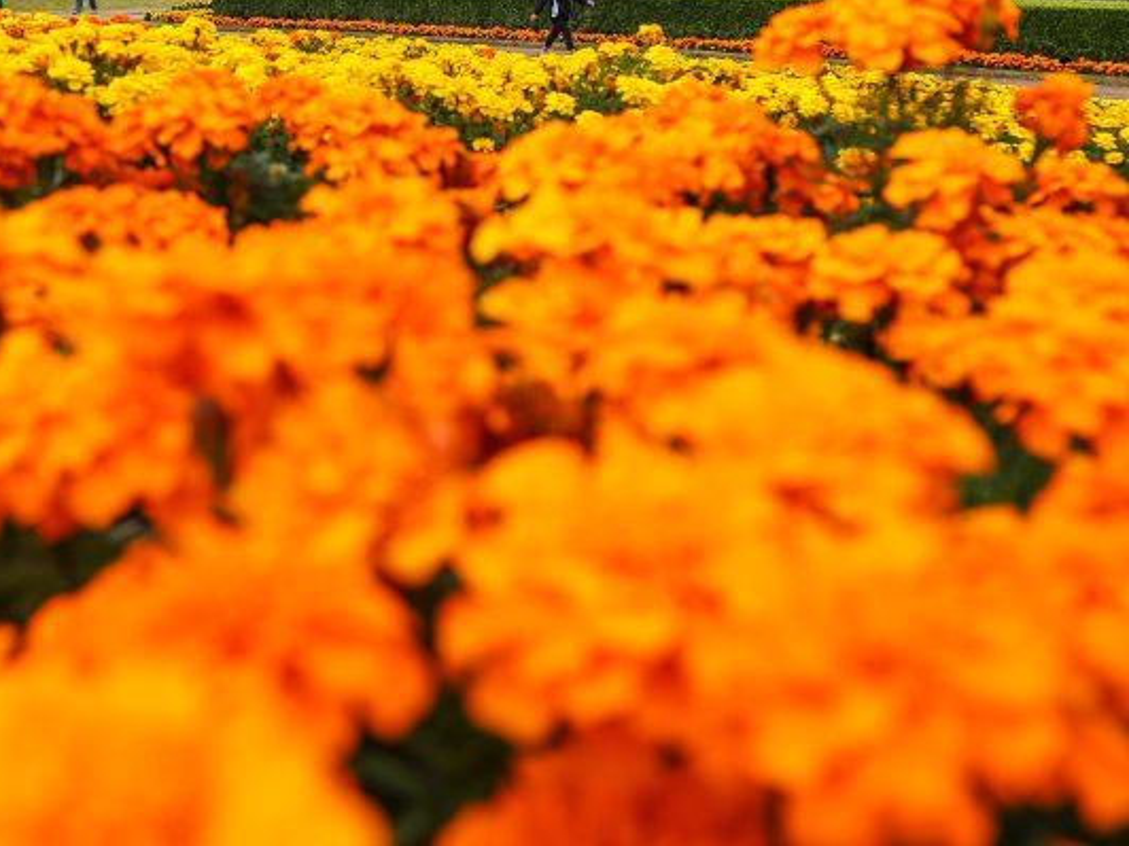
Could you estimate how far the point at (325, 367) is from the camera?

Approx. 35.6 centimeters.

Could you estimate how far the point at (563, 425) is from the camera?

Approx. 35.9 centimeters.

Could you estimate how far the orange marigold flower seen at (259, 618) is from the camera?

Approx. 35.2 centimeters.

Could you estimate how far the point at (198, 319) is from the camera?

Approx. 35.7 centimeters.

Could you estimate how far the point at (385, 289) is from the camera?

Approx. 35.9 centimeters.

